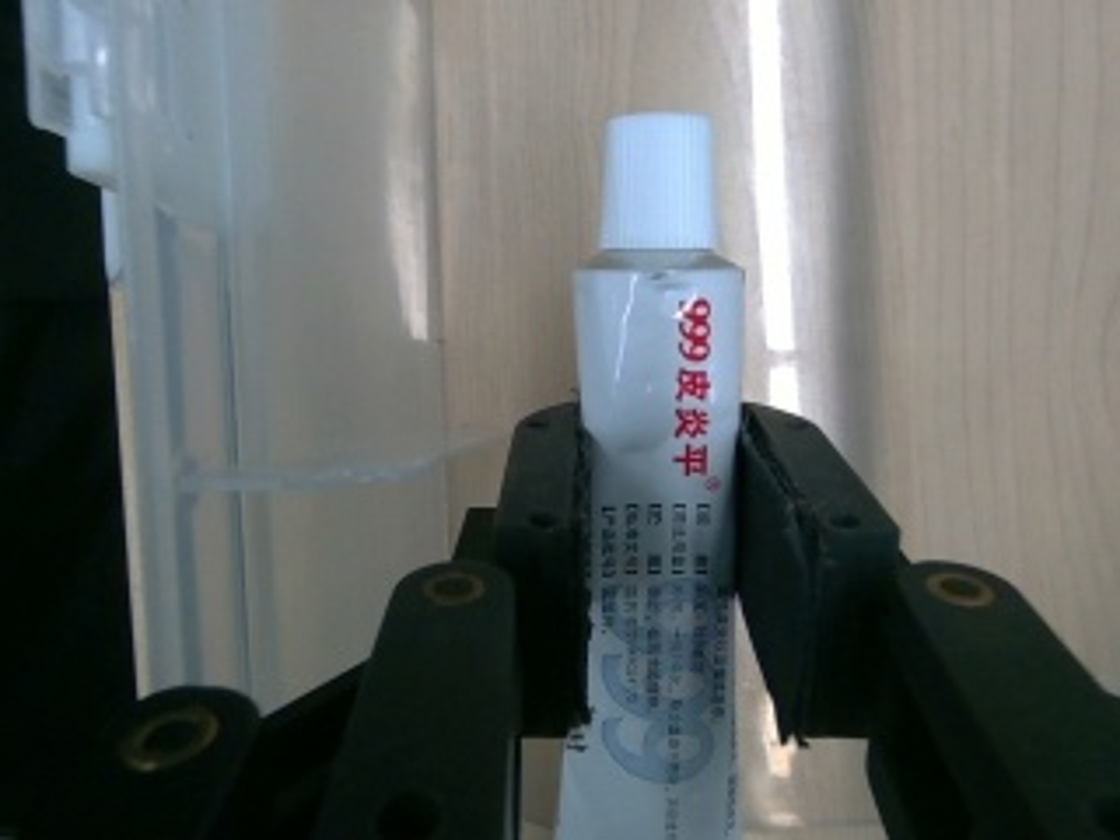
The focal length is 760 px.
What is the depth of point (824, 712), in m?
0.079
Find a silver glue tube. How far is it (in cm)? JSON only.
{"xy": [659, 288], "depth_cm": 9.1}
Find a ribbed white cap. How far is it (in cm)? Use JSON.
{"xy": [659, 145], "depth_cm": 9.4}
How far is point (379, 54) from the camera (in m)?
0.165
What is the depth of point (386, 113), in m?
0.166
